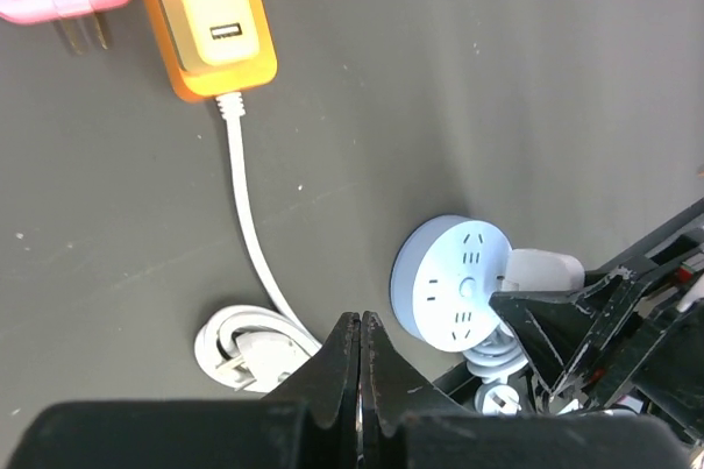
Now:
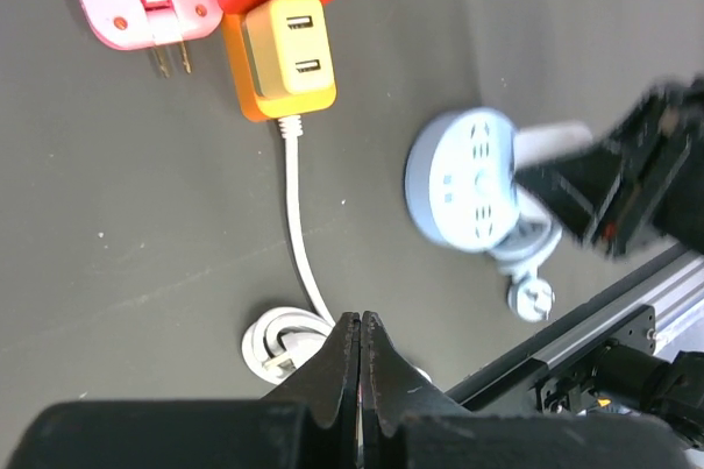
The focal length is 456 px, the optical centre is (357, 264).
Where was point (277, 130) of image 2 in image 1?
[217, 111]
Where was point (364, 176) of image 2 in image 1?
[322, 158]
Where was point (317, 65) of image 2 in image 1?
[237, 30]
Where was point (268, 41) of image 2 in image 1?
[177, 4]
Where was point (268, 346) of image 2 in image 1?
[222, 347]
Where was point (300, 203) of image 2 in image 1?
[250, 190]
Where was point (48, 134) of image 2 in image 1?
out of view
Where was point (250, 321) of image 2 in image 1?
[202, 322]
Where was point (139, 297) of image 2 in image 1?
[71, 302]
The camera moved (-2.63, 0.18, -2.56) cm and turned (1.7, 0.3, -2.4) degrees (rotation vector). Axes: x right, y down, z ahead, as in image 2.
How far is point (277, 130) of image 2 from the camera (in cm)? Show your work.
In image 1: (217, 111)
Lens distortion: small
Corrected for the turn = (217, 111) rotated by (-1.7, -0.3, 2.4) degrees = (222, 120)
Shift in x = 222 - 277 = -55 px
Pixels from centre = 222 - 357 = -135 px
Depth = (focal length · move right - pixels from centre · move ahead) / shift = (456 · (-2.63) - (-135) · (-2.56)) / (-55) = (-1199.28 - 345.6) / (-55) = -1544.88 / (-55) = 28.1 cm
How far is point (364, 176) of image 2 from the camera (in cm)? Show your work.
In image 1: (322, 158)
Lens distortion: small
Corrected for the turn = (322, 158) rotated by (-1.7, -0.3, 2.4) degrees = (324, 171)
Shift in x = 324 - 364 = -40 px
Pixels from centre = 324 - 357 = -33 px
Depth = (focal length · move right - pixels from centre · move ahead) / shift = (456 · (-2.63) - (-33) · (-2.56)) / (-40) = (-1199.28 - 84.48) / (-40) = -1283.76 / (-40) = 32.1 cm
